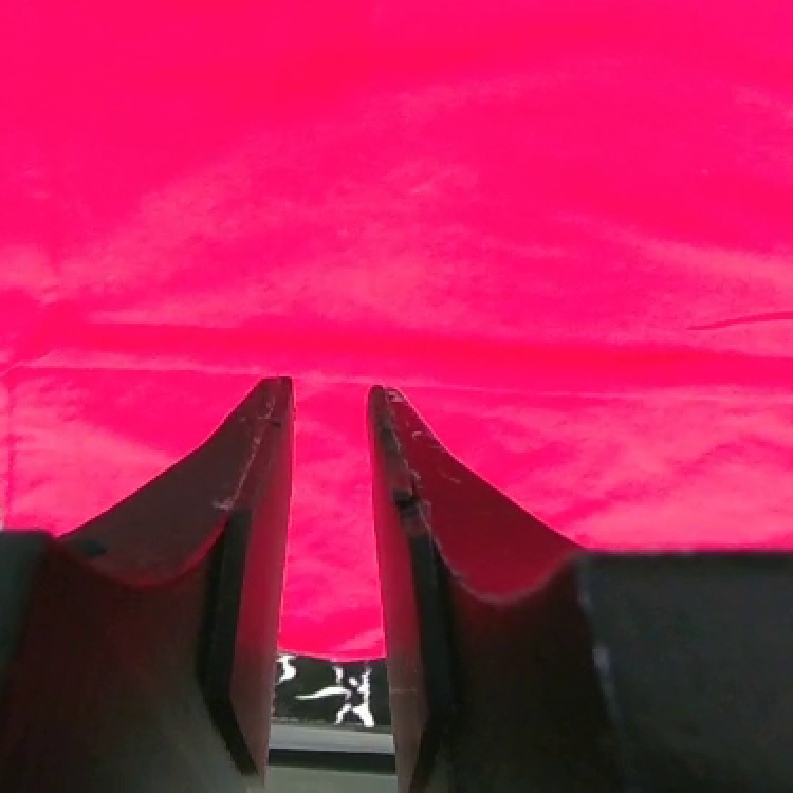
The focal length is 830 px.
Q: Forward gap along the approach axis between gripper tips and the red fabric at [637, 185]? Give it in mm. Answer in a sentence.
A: Counting only the direction the gripper points, the red fabric at [637, 185] is ahead of the jaw tips by 85 mm.
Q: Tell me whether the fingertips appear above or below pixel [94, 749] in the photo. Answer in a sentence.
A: The fingertips appear above pixel [94, 749] in the photo.
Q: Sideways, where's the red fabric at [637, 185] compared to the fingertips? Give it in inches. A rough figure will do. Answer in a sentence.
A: The arm's lateral step to align the jaws with the red fabric at [637, 185] is 3 in right.
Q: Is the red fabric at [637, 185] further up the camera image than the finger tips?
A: Yes.
